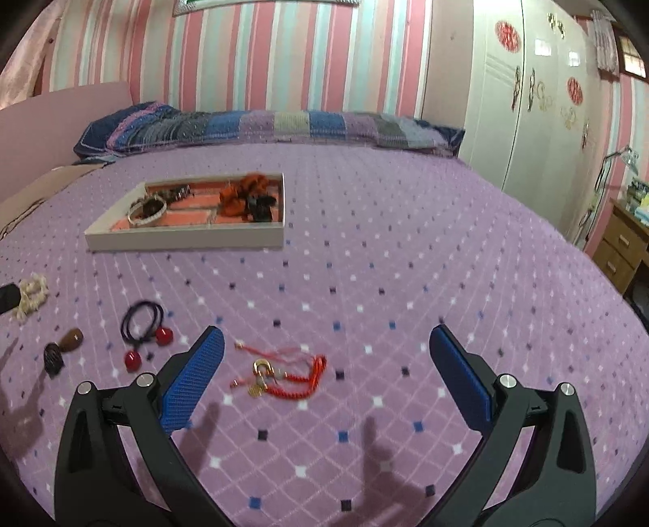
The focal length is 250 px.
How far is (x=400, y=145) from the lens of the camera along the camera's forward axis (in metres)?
1.11

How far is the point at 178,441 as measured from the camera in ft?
0.37

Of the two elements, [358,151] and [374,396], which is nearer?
[374,396]

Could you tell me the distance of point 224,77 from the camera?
1.32 m

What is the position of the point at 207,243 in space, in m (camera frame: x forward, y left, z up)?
(0.303, 0.151, 0.019)

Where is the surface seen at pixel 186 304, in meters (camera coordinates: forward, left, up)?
(0.221, 0.136, -0.046)

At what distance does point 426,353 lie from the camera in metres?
0.20

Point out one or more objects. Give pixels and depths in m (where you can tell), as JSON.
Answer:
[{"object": "orange scrunchie", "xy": [239, 195], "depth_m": 0.406}, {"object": "pale bangle", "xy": [147, 211]}, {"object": "shallow white tray", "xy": [185, 239], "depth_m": 0.294}, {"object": "white wardrobe", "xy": [527, 101]}, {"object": "striped pillow", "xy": [264, 126], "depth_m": 1.012}, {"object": "black hair clip", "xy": [262, 207], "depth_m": 0.365}]

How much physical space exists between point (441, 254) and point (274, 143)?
0.93 m

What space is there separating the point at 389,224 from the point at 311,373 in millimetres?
300

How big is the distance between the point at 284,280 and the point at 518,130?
1.64 meters

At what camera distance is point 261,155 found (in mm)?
791

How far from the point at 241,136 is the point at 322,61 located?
92.4cm

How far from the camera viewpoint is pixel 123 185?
0.54 meters

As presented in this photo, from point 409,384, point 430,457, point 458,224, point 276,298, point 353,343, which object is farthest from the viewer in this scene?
point 458,224

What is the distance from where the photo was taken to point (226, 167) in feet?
2.13

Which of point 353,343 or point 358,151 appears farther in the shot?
point 358,151

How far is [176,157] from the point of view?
809 mm
